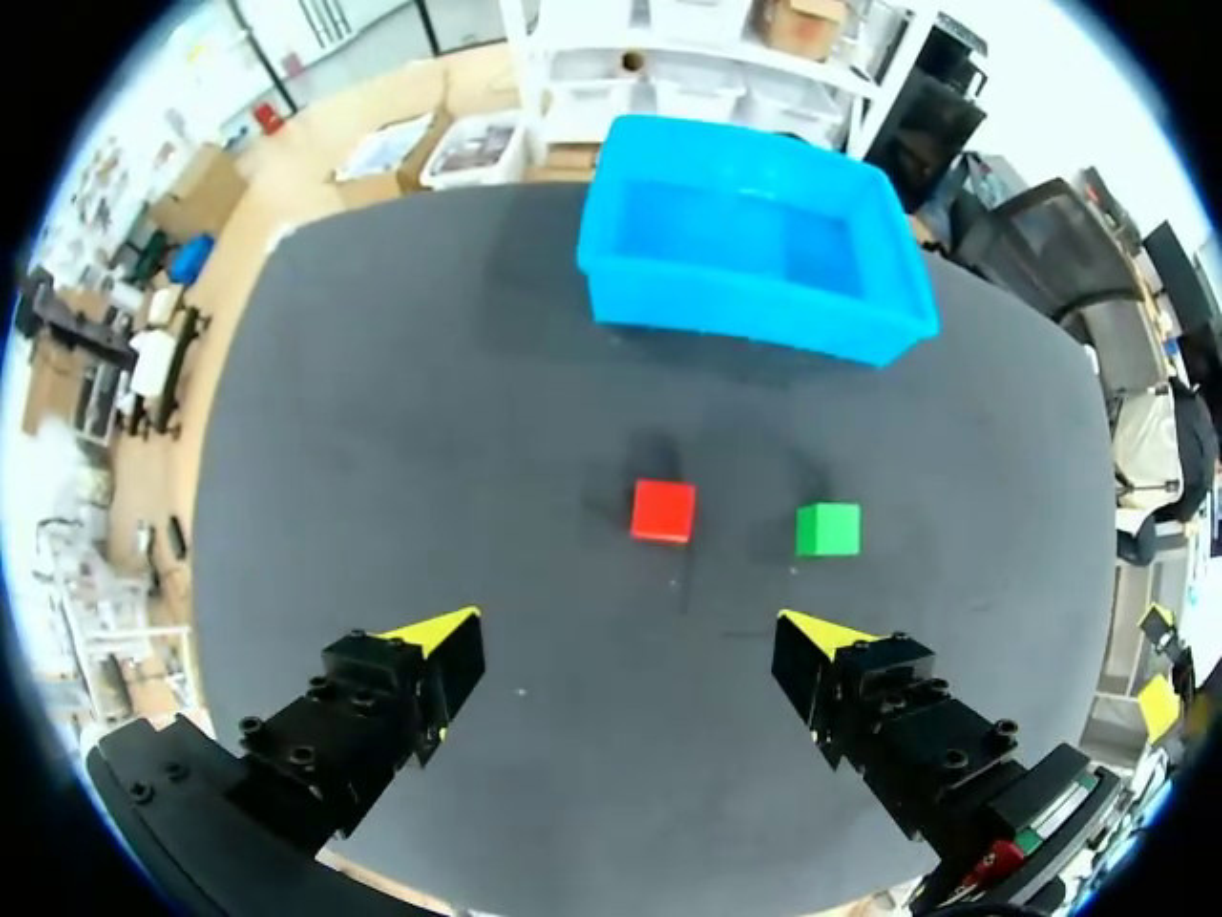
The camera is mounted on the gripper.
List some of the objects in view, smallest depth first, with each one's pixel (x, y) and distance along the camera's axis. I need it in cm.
green cube: [823, 530]; 21.1 cm
red cube: [663, 511]; 21.1 cm
blue plastic bin: [694, 226]; 27.6 cm
white plastic bin: [478, 149]; 103.5 cm
cardboard box: [579, 155]; 113.4 cm

